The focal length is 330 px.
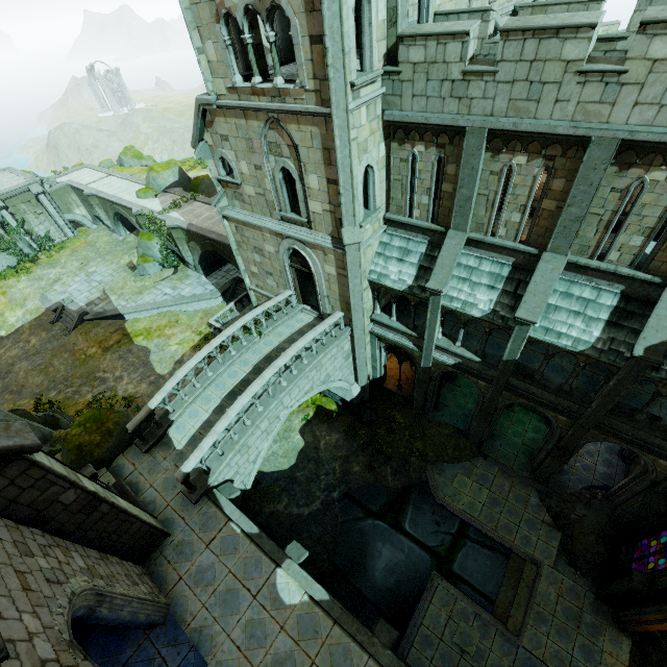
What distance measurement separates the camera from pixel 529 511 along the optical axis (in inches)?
611

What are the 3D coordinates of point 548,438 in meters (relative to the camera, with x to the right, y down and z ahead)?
(9.65, 4.70, 14.96)

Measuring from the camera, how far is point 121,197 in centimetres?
3109

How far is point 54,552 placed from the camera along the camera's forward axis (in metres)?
6.95

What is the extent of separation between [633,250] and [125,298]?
32.1m

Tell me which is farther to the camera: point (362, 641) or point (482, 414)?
point (482, 414)

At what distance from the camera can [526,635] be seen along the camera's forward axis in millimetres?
12711

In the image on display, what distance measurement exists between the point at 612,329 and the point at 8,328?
39919 mm

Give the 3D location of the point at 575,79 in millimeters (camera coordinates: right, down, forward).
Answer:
(5778, -6052, 7953)

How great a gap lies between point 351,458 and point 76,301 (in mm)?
27051

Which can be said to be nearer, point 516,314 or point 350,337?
point 516,314

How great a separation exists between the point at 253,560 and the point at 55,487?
5742 millimetres

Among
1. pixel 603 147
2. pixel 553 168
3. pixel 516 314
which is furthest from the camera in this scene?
pixel 516 314

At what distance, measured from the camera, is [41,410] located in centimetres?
2128

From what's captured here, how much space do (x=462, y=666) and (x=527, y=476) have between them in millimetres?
8179

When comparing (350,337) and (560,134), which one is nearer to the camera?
(560,134)

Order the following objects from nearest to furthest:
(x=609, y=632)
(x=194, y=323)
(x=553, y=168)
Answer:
(x=553, y=168) < (x=609, y=632) < (x=194, y=323)

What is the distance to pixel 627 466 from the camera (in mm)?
16141

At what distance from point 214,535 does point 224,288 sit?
20.5 meters

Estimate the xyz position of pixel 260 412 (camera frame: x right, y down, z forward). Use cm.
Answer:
(-279, 299, 1267)

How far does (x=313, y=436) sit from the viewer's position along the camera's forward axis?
63.0ft

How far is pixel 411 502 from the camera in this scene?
16.6 metres

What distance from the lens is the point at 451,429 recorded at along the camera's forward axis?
18359 mm
